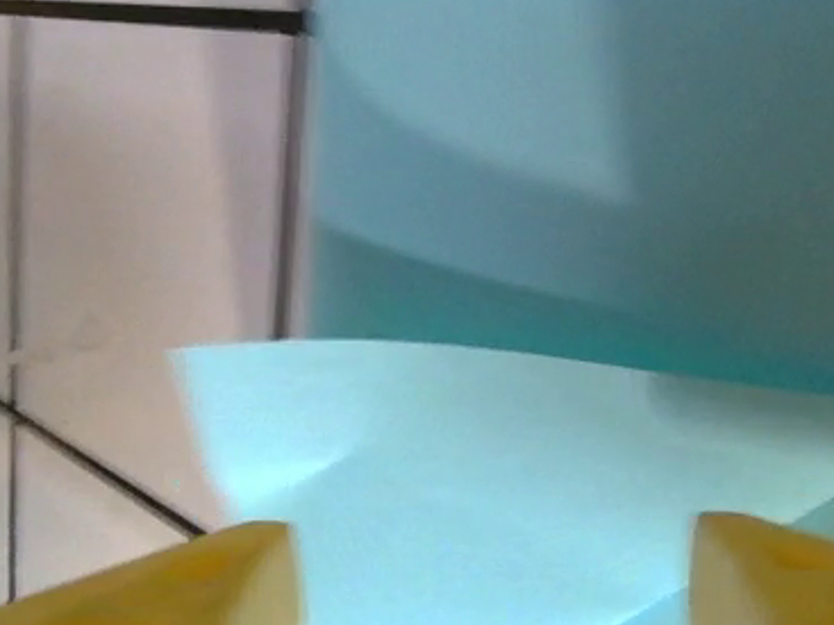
distance, fingertips to the paper located at <487, 507>: 3.6 centimeters
